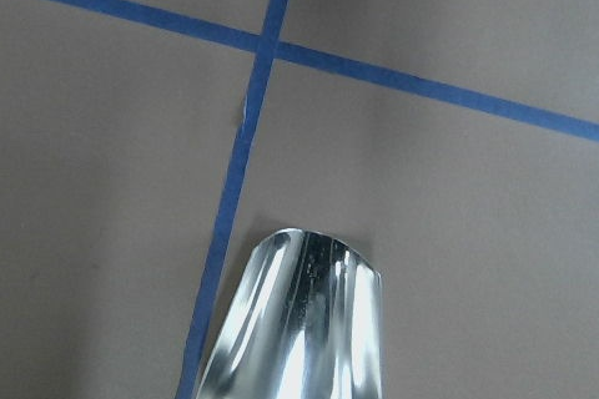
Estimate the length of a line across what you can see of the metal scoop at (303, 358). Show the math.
Actual span ~ 9.6 cm
Opposite edges: (210, 358), (379, 358)
Apparent span = 379 - 210 = 169 px
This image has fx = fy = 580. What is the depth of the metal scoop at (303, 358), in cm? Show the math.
Depth = focal length * actual span / apparent span = 580 * 9.6 / 169 = 32.9 cm
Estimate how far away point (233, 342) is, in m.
0.32
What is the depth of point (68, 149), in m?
0.31
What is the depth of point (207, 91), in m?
0.32
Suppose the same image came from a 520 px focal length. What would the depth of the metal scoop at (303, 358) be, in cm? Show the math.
Depth = focal length * actual span / apparent span = 520 * 9.6 / 169 = 29.5 cm
